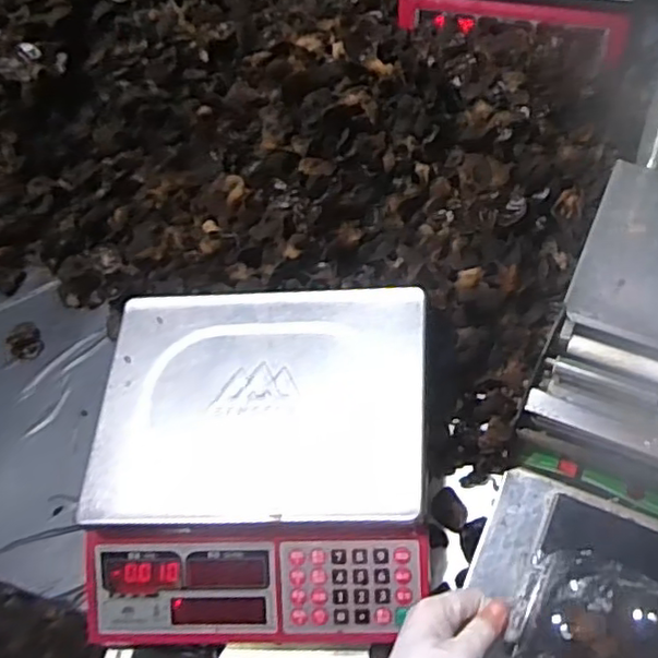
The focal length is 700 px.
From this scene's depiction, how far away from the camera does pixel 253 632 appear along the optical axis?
0.620m

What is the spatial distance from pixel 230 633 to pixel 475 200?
46.3 cm

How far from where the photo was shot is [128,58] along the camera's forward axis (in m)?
0.806

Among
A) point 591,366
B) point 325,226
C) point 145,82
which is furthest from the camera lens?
point 145,82

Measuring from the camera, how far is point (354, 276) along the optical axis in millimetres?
724

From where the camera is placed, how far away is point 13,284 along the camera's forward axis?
2.879 feet

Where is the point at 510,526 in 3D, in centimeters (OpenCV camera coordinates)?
(14.6, 15.8, 54.1)

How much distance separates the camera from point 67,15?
810mm

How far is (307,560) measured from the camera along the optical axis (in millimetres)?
602

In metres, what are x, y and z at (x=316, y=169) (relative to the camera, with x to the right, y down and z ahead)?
(-0.009, -0.168, 0.741)

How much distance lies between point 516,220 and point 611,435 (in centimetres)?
26.5

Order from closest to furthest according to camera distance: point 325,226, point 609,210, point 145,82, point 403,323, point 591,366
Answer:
1. point 591,366
2. point 609,210
3. point 403,323
4. point 325,226
5. point 145,82

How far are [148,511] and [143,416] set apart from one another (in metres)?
0.087

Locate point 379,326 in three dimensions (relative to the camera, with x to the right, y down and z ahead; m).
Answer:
(0.049, -0.002, 0.641)

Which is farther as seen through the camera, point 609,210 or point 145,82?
point 145,82

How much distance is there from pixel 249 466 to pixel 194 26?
504mm

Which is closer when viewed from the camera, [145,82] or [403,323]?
[403,323]

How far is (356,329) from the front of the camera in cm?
64.7

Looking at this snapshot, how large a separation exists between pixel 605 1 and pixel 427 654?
2.512ft

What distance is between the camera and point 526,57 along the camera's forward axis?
0.790 meters

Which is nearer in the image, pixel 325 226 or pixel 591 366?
pixel 591 366

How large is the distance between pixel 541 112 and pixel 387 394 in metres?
0.379

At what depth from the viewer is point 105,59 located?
81.3 cm
